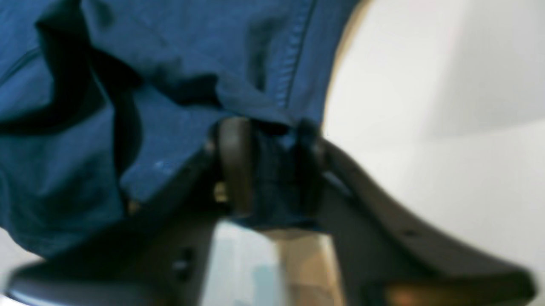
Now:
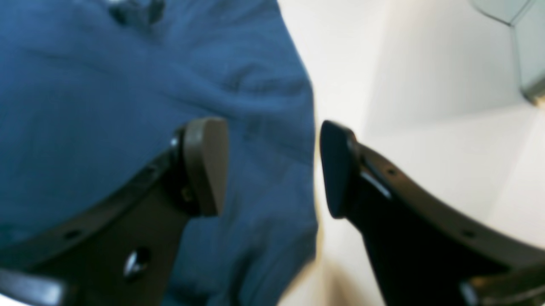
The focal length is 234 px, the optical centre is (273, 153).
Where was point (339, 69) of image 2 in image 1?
out of view
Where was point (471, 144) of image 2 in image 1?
out of view
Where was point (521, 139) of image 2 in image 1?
out of view
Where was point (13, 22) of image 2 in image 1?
out of view
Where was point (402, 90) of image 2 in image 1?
[531, 27]
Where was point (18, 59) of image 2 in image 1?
out of view
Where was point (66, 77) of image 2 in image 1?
out of view
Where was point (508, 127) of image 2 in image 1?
out of view
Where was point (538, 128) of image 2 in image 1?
out of view
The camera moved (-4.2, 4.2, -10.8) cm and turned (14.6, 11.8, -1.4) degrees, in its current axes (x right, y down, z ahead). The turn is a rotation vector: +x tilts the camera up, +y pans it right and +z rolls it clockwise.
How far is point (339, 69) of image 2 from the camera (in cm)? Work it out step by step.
Same point in image 1: out of view, so can't triangulate
Depth ≈ 24.9 cm
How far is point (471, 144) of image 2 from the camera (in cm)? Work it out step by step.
Same point in image 1: out of view, so can't triangulate
Depth ≈ 22.4 cm
